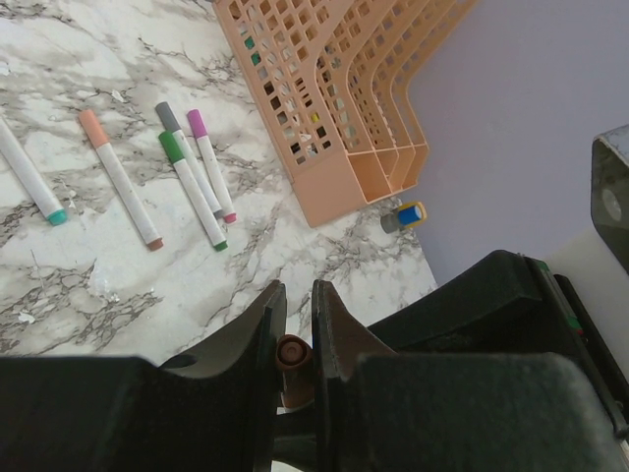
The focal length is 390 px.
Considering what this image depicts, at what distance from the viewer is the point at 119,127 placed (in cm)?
33.3

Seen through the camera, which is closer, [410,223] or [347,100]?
[347,100]

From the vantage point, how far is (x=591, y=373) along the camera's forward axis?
0.106 metres

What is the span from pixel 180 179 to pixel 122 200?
6.5 centimetres

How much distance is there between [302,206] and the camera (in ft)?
1.636

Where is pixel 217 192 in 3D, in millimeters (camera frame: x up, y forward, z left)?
(49, 386, 101)

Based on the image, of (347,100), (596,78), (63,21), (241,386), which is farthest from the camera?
(596,78)

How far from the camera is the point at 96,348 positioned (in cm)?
26.4

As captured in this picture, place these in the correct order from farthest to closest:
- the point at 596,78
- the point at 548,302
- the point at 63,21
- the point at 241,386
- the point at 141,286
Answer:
the point at 596,78 > the point at 63,21 > the point at 141,286 > the point at 548,302 > the point at 241,386

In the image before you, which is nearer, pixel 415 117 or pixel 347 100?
pixel 347 100

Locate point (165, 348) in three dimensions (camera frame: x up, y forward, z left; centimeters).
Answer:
(-8.4, 30.1, 12.0)

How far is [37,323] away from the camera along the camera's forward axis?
0.796ft

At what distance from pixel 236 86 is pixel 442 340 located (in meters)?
0.437

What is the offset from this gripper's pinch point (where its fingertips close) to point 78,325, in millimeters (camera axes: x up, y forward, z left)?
(-39, 110, 156)

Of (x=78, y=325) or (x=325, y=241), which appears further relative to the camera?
(x=325, y=241)

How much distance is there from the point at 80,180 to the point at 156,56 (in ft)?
0.580

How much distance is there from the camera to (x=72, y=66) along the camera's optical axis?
31.7 centimetres

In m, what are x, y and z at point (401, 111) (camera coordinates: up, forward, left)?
(0.238, 0.706, -0.153)

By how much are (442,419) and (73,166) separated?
1.096ft

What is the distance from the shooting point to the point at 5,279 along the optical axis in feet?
0.777

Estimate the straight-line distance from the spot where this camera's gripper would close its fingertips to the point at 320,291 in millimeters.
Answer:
22

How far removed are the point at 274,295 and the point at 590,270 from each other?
0.341 ft

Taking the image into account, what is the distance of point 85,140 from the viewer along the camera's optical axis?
0.306m

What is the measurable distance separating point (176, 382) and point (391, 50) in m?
0.671

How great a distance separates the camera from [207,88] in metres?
0.437

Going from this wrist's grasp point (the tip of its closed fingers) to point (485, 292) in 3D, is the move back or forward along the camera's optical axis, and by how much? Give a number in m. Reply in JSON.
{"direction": "back", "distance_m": 0.019}

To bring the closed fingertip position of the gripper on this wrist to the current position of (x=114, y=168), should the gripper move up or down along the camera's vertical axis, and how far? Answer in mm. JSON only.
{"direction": "up", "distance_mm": 77}
